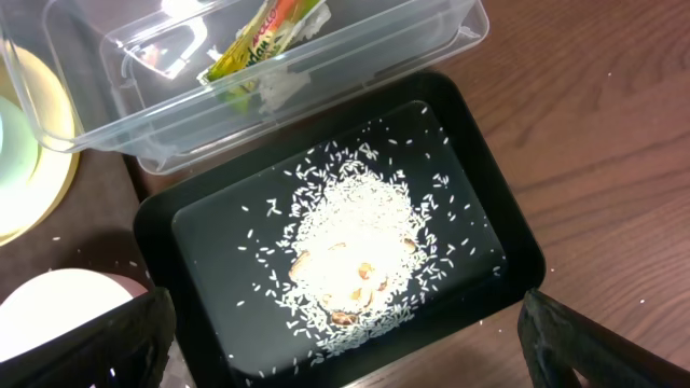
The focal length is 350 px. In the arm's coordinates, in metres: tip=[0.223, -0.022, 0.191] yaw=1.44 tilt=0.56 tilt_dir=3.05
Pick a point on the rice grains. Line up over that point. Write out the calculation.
Rice grains: at (350, 253)
Where the gripper would land: (347, 264)
Error right in the picture ≈ 0.003 m
Error up in the picture ≈ 0.008 m
Picture right, in the arm's axes = (cos(yaw), sin(yaw)) = (cos(1.44), sin(1.44)) = (0.130, 0.991)
Picture up, in the arm's axes = (-sin(yaw), cos(yaw)) = (-0.991, 0.130)
Move = error right × picture right + error up × picture up = 0.003 × (0.130, 0.991) + 0.008 × (-0.991, 0.130) = (-0.008, 0.004) m
Target = tip + move = (0.223, -0.022) + (-0.008, 0.004) = (0.215, -0.018) m
Length of the move = √((-0.008)² + 0.004²) = 0.009 m
Lined up to begin with (within 0.02 m)? 0.009 < 0.02, so yes
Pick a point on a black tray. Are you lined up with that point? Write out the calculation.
Black tray: at (507, 231)
Where the gripper would land: (347, 264)
Error right in the picture ≈ 0.128 m
Error up in the picture ≈ 0.029 m
Picture right, in the arm's axes = (cos(yaw), sin(yaw)) = (cos(1.44), sin(1.44)) = (0.130, 0.991)
Picture up, in the arm's axes = (-sin(yaw), cos(yaw)) = (-0.991, 0.130)
Move = error right × picture right + error up × picture up = 0.128 × (0.130, 0.991) + 0.029 × (-0.991, 0.130) = (-0.012, 0.131) m
Target = tip + move = (0.223, -0.022) + (-0.012, 0.131) = (0.211, 0.109) m
Length of the move = √((-0.012)² + 0.131²) = 0.132 m
Lined up (within 0.02 m)? 0.132 ≥ 0.02, so no
